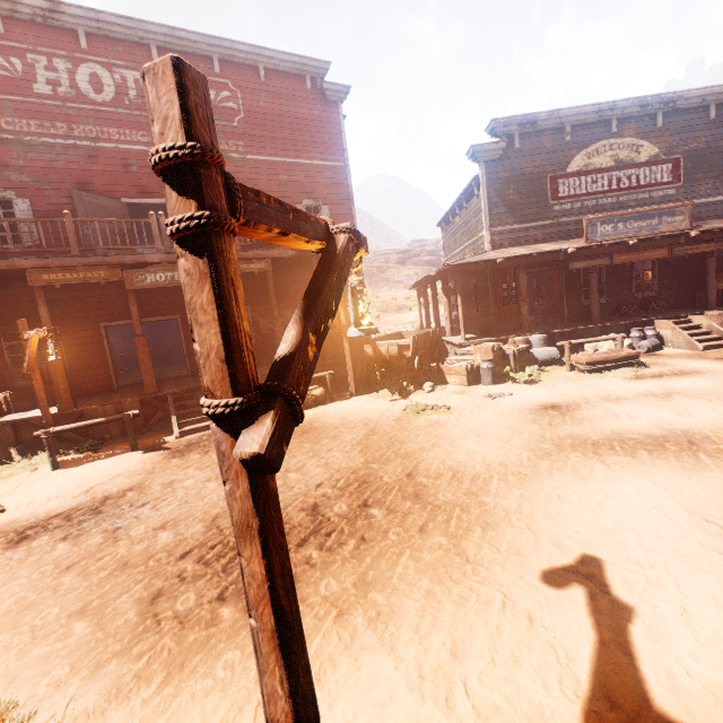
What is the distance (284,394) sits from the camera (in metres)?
1.34

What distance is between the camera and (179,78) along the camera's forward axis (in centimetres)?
115

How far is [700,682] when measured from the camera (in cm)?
224

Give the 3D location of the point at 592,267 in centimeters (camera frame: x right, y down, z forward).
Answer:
(794, -324, 1243)

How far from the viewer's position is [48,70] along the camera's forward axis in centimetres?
1112

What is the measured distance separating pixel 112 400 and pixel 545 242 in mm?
15916

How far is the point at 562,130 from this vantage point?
1369cm

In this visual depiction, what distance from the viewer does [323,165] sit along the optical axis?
15469mm

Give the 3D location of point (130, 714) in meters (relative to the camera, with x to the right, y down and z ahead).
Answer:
(-1.60, 2.44, 2.50)

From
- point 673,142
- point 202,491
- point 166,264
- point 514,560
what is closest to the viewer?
point 514,560

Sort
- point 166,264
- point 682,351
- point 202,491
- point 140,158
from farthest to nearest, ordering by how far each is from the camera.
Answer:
point 140,158
point 682,351
point 166,264
point 202,491

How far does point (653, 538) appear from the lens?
11.5 ft

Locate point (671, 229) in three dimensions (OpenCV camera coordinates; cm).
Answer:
(1047, -444, 1220)

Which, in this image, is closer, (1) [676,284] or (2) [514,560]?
(2) [514,560]

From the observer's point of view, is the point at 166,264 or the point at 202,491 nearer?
the point at 202,491

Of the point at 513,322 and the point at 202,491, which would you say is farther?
the point at 513,322

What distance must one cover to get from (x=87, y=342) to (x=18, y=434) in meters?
3.67

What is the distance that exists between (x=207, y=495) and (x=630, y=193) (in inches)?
688

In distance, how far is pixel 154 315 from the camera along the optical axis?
12.8 m

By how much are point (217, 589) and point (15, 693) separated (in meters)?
1.50

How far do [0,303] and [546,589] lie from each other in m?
15.1

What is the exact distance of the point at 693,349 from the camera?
1126cm

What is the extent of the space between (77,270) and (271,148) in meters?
8.88
